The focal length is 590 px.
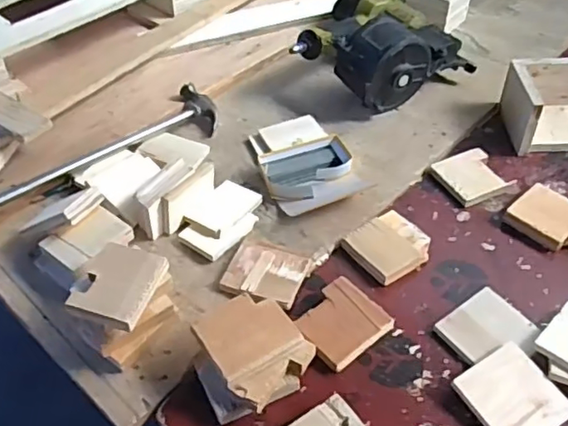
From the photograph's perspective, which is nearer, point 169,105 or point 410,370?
point 410,370

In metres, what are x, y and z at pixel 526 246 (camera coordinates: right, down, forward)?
(0.310, 0.043, 0.768)

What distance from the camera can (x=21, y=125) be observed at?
0.809 metres

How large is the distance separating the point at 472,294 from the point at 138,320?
0.382 m

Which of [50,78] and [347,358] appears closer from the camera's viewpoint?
[347,358]

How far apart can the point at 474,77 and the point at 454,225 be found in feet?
1.061

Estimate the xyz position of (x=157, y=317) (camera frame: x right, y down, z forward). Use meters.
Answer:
(-0.137, 0.113, 0.642)

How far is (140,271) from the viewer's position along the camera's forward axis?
632mm

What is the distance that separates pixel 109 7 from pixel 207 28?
0.171 m

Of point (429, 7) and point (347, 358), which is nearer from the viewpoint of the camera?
point (347, 358)

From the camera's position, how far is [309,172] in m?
0.829

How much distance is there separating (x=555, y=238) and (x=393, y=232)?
202 mm

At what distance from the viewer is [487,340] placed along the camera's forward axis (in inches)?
25.62

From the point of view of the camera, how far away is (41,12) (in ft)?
3.084

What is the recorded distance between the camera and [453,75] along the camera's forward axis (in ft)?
3.237

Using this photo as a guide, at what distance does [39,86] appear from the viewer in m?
0.928

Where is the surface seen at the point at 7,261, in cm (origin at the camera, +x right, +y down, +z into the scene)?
(-34.8, 6.1, 73.8)

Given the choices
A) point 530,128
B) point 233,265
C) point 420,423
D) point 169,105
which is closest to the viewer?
point 420,423

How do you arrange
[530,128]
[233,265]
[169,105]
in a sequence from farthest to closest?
[169,105]
[530,128]
[233,265]

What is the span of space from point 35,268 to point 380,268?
1.388ft

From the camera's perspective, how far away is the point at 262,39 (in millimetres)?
1052

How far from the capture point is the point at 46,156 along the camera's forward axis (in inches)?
32.75
